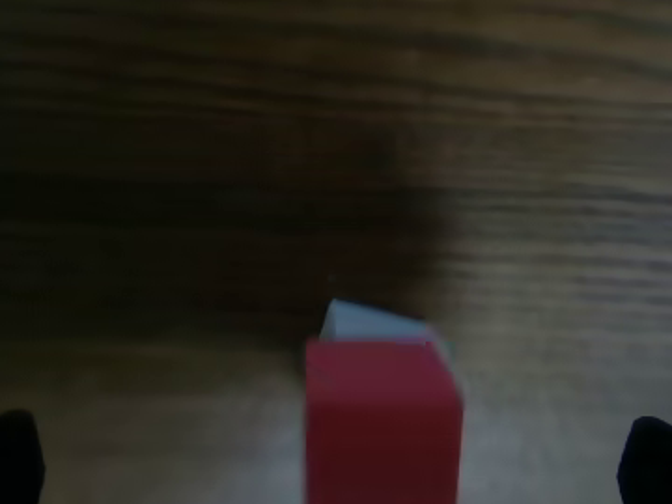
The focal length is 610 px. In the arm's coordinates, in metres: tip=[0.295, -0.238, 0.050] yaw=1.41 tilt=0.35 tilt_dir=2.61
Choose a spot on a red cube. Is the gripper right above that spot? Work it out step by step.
Red cube: at (383, 396)
Spot straight below the gripper: (324, 455)
Gap right in the picture ≈ 0.010 m
Gap up in the picture ≈ 0.009 m
Picture right, in the arm's axes = (cos(yaw), sin(yaw)) = (cos(1.41), sin(1.41)) = (0.160, 0.987)
Picture up, in the arm's axes = (-sin(yaw), cos(yaw)) = (-0.987, 0.160)
Move = gap right * picture right + gap up * picture up = 0.010 * (0.160, 0.987) + 0.009 * (-0.987, 0.160) = (-0.007, 0.011) m
New position = tip + move = (0.295, -0.238) + (-0.007, 0.011) = (0.288, -0.227) m
Distance to move = sqrt((-0.007)^2 + 0.011^2) = 0.013 m
Lined up (within 0.02 m)? 0.013 < 0.02, so yes
